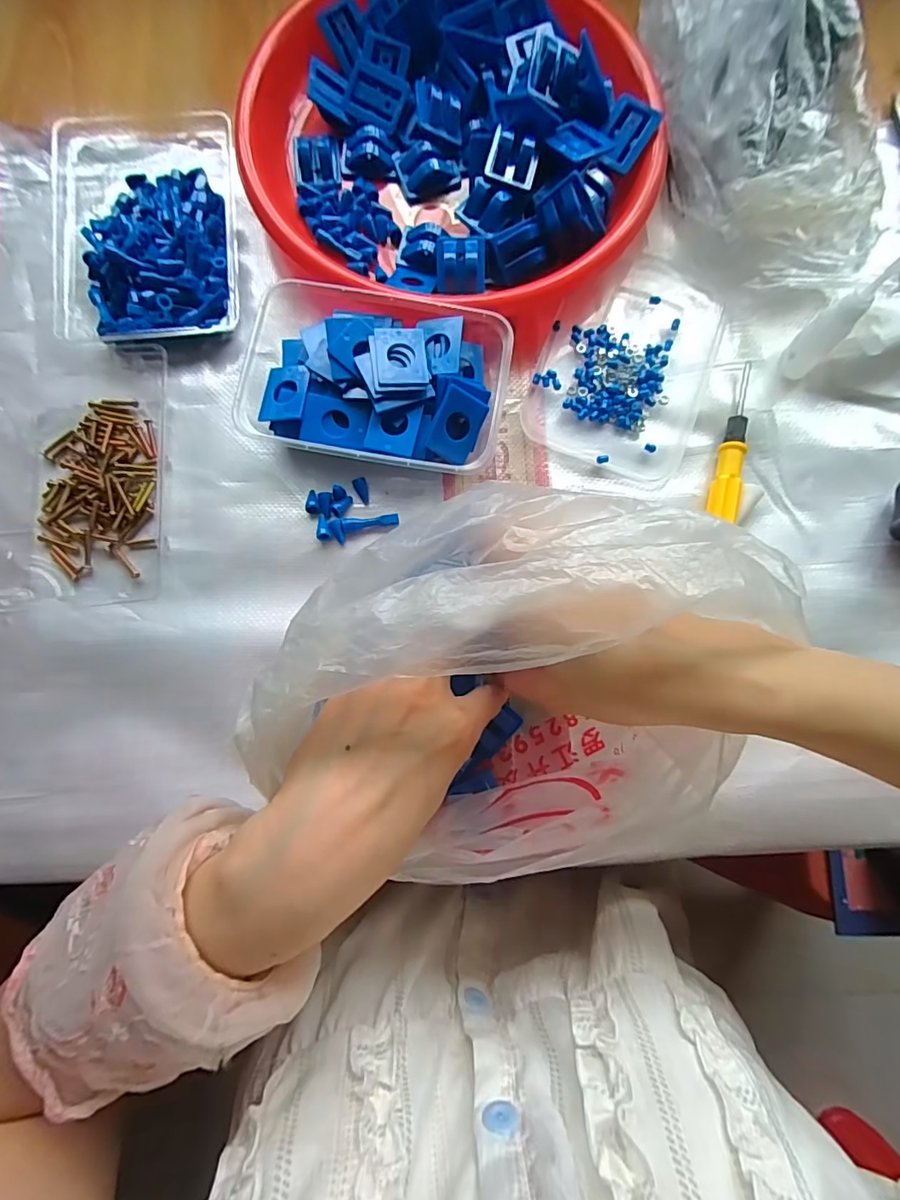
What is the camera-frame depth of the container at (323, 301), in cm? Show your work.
Opposite edges: (245, 352), (504, 401)
Real size across the line of sight ~ 17.8 cm
Size in the image = sqrt((504 - 245)**2 + (401 - 352)**2) = 264 px
Focal length ~ 500 px
Depth = focal length * real size / size in the image = 500 * 17.8 / 264 = 33.7 cm
